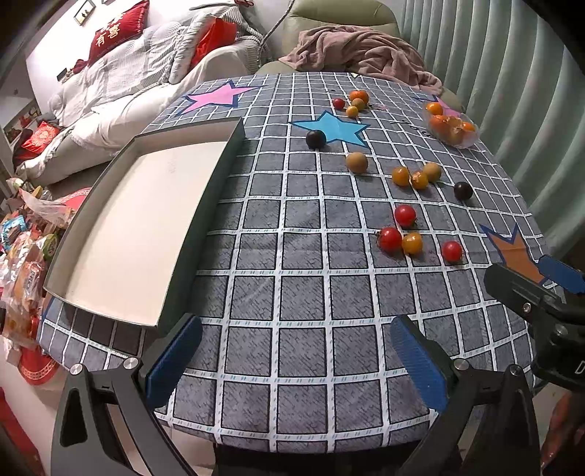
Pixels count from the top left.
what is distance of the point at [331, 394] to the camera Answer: 13.2 centimetres.
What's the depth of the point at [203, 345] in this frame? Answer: 15.1 centimetres.
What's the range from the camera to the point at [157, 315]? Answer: 16.2 centimetres.
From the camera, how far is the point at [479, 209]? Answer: 22.6 centimetres.
